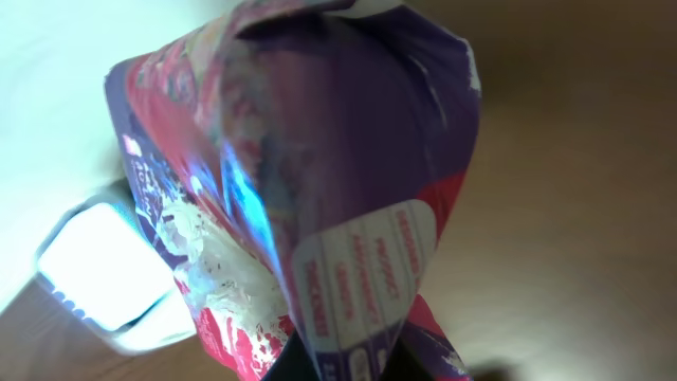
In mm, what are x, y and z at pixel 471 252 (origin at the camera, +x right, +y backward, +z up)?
(84, -212, -39)

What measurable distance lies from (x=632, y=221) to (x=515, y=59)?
0.356 feet

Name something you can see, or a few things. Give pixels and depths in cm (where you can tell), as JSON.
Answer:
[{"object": "pouch", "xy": [318, 201]}, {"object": "scanner", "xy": [101, 269], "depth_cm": 22.5}]

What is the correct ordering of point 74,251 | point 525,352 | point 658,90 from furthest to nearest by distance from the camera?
point 74,251 > point 525,352 > point 658,90

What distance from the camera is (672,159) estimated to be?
174mm

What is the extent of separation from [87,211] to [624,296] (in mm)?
324

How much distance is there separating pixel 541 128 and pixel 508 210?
0.050 m

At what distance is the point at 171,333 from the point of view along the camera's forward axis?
23.6 centimetres

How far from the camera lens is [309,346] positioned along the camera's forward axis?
0.206ft

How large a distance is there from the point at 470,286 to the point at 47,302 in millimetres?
457

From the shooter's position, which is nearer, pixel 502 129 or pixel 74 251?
pixel 502 129

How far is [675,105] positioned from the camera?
0.568ft

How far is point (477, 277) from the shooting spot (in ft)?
0.691

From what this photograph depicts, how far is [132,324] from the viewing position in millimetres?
235

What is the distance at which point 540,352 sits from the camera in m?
0.198

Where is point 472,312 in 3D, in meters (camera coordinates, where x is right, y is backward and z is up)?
(0.085, -0.212, -0.077)

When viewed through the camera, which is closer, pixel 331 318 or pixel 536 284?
pixel 331 318

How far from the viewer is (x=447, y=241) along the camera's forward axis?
0.218 meters
